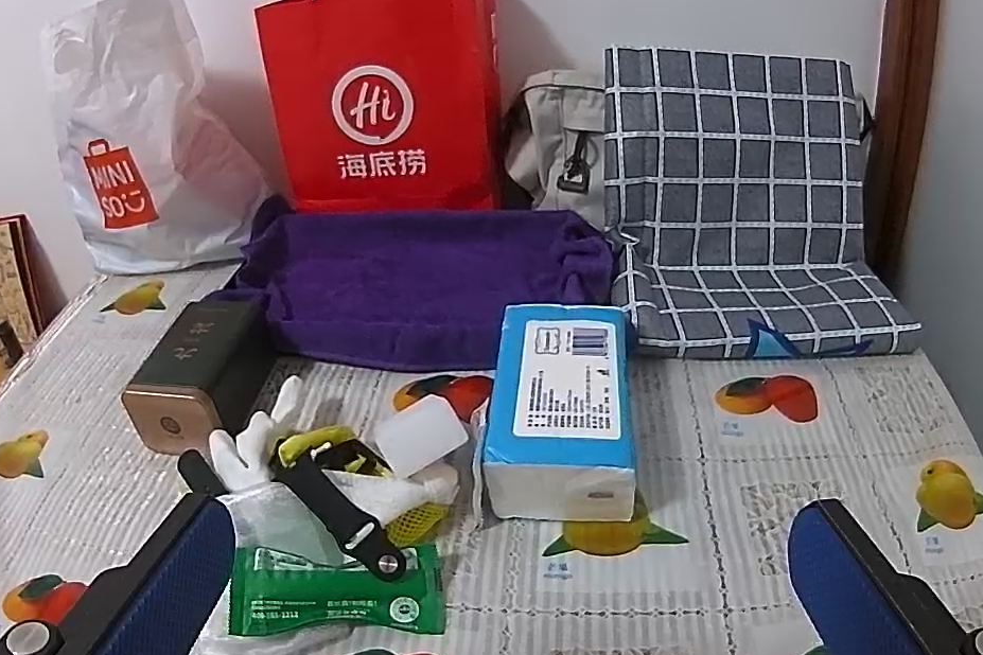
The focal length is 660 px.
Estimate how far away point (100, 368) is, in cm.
54.6
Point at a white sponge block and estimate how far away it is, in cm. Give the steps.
Location: (425, 431)
Edges: (382, 457), (455, 413)
Size in the image = √((455 − 382)² + (457 − 413)²) = 85 px
Physical size ≈ 5.2 cm
Distance from the camera = focal length × physical size ÷ size in the image = 660 × 5.2 ÷ 85 = 40.4 cm
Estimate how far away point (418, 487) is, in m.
0.380
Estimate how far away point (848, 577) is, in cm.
8.5
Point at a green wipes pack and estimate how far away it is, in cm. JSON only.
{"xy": [278, 589], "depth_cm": 32.9}
